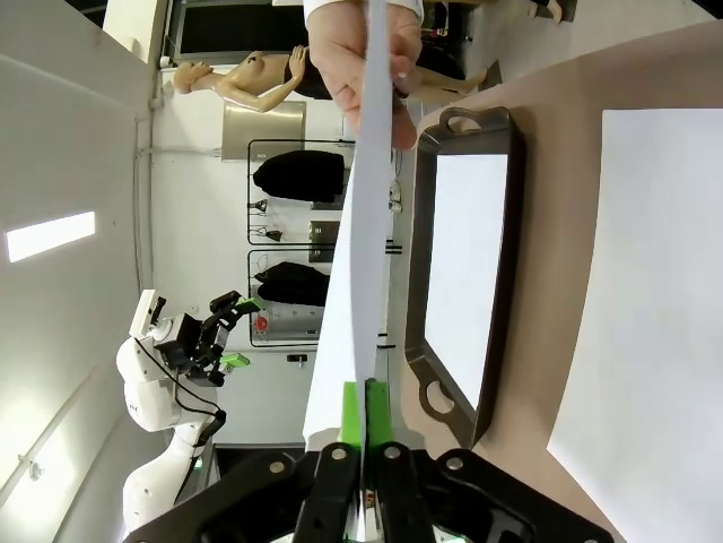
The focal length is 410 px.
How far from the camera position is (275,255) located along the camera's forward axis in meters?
3.883

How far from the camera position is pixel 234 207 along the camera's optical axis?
373.6 centimetres

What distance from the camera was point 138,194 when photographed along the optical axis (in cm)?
343.2

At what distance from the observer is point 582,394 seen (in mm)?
250

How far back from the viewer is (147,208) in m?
3.617

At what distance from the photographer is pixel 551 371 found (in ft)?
0.953

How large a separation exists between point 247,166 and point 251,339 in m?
1.713

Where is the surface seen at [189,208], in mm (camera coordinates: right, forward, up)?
(-1564, 3721, 728)

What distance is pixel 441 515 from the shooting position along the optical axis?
9.1cm

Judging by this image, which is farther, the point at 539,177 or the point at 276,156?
the point at 276,156

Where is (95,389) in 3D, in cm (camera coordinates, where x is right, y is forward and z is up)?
(-202.5, 275.4, -83.1)

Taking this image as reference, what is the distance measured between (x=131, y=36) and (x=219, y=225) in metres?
2.090

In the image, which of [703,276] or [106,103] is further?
[106,103]

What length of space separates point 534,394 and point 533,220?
14.4cm

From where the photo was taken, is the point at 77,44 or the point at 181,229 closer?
the point at 77,44

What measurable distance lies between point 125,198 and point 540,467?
12.409ft

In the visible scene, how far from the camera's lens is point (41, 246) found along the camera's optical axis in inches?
81.66
